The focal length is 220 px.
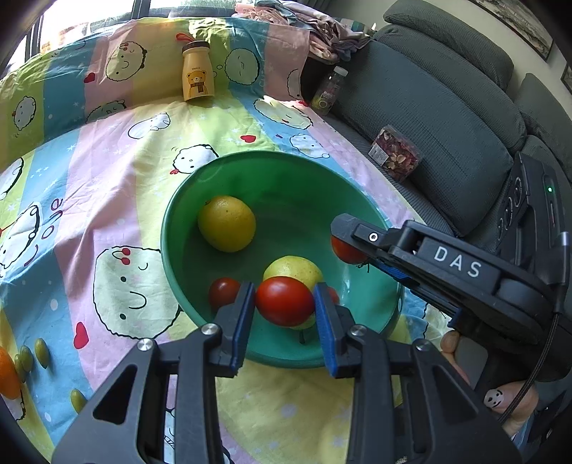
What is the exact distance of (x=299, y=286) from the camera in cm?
11.4

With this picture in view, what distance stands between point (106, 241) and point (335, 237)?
0.202 m

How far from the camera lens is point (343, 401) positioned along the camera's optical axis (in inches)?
6.32

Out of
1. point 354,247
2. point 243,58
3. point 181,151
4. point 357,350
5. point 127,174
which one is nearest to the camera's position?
point 357,350

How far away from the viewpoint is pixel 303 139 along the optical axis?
412mm

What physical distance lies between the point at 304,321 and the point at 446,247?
3.16 inches

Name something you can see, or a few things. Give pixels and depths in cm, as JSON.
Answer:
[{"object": "grey upholstered sofa", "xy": [446, 118], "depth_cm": 41.9}]

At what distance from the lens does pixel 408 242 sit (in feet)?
0.262

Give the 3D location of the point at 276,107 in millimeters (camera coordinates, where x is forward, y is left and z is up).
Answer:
(475, 27, 310)

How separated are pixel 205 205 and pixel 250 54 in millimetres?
488

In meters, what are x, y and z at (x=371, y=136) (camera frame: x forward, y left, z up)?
(0.545, -0.238, 0.275)

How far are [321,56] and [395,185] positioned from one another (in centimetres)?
39.6

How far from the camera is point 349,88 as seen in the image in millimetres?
523

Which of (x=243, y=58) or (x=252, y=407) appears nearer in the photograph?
(x=252, y=407)

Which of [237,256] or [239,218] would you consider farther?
[237,256]

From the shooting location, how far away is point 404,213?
402 mm

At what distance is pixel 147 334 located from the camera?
0.137 m

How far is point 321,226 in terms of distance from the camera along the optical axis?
0.849ft
